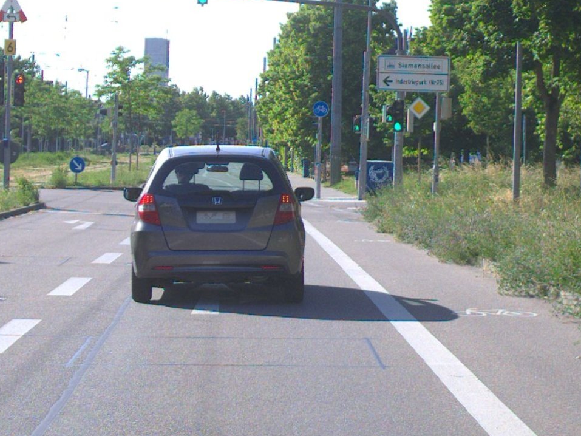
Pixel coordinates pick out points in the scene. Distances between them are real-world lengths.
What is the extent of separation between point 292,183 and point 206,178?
191 cm

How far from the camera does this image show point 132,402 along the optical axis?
484 inches

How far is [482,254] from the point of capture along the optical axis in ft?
90.7

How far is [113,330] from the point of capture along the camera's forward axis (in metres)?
17.0

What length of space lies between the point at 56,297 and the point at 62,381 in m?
7.24

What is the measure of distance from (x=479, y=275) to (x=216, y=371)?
11841mm

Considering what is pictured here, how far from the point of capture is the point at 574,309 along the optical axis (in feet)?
59.6

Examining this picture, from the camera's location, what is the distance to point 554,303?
67.3 feet

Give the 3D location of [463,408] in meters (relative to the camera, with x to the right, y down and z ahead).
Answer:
(1.01, 1.10, 12.14)

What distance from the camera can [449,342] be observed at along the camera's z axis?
1619cm

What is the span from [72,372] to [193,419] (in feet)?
7.90

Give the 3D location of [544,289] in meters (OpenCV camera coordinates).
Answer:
(2.59, 0.72, 21.26)

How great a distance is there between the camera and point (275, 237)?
748 inches

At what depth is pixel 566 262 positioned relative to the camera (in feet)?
67.9

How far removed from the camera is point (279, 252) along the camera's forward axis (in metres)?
19.0

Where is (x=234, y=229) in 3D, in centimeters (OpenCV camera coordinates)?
(-51, 10, 1900)
